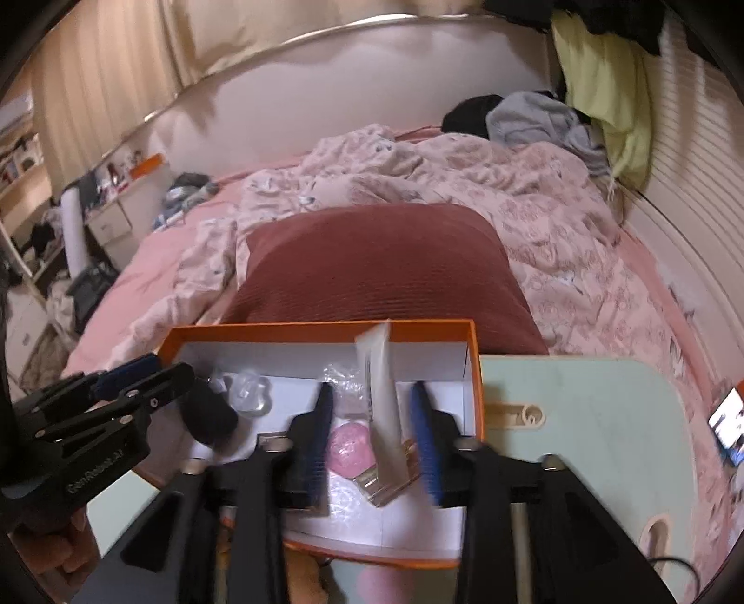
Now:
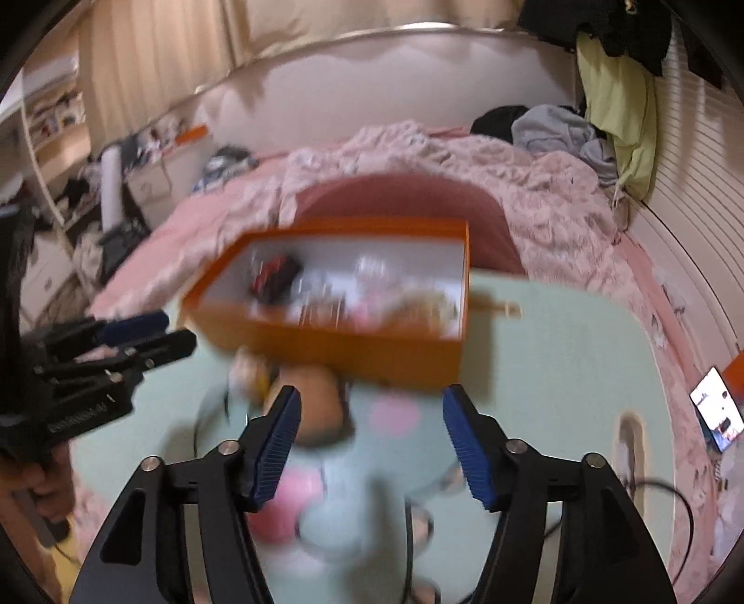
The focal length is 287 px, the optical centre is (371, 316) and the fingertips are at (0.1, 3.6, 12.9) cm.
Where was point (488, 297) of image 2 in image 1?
[497, 393]
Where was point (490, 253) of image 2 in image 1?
[498, 325]
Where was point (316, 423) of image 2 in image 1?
out of view
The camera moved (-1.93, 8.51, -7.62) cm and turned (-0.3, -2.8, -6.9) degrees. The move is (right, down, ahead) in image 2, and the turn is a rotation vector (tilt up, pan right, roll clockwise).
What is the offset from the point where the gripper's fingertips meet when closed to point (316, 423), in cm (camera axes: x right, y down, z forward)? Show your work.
Same point in image 1: out of view, so can't triangulate
Estimated depth ~ 16.7 cm
Right of the camera ~ -3.4 cm
Down from the camera ~ 6.6 cm
From the fingertips = (right, down, depth) - fingertips = (-3.4, 6.6, 16.7) - (0.1, 3.6, 12.9) = (-3.5, 3.0, 3.8) cm
Would closing now pinch that exact spot? no
